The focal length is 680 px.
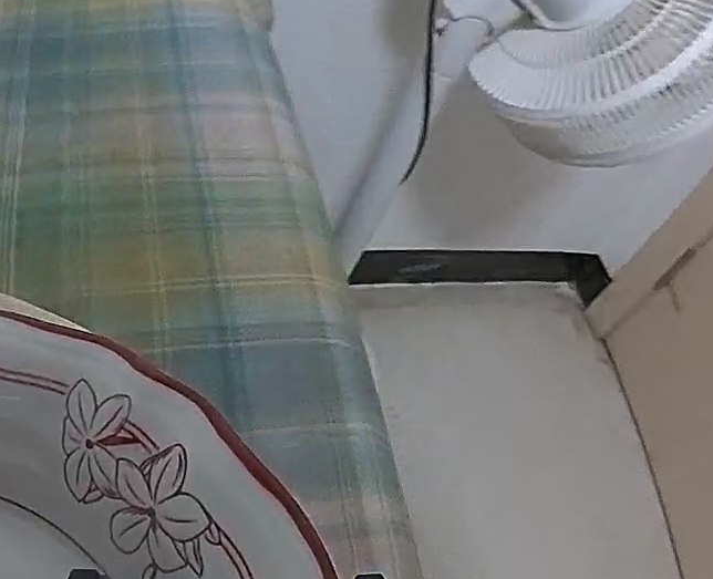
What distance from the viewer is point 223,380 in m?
0.205

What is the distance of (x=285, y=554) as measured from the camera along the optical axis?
106 mm

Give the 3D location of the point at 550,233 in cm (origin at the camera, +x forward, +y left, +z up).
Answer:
(115.9, -34.0, 10.6)

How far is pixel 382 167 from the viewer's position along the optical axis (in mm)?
667

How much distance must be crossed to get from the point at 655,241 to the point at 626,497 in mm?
440

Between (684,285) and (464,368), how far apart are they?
410 millimetres

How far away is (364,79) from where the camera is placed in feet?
2.531

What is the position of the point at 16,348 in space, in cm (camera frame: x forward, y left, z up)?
(12.4, 6.8, -1.0)

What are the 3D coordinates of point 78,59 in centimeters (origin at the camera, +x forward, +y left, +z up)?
(27.4, 11.7, 10.7)

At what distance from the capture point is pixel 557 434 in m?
1.127

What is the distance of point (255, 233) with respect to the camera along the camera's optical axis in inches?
9.48

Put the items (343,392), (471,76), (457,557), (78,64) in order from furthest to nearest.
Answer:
(457,557) → (471,76) → (78,64) → (343,392)

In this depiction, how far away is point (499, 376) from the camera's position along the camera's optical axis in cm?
115.4

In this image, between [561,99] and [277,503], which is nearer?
[277,503]

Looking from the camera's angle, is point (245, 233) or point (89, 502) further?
point (245, 233)

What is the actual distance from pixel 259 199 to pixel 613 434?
1078mm

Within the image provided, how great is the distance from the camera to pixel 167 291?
217 mm

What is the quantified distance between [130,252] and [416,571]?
0.139 metres

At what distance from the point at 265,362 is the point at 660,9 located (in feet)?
1.367

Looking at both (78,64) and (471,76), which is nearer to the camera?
(78,64)

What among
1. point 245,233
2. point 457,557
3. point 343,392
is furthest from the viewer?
point 457,557

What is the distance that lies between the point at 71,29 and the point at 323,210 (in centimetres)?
15.1

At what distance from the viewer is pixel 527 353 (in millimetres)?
1199
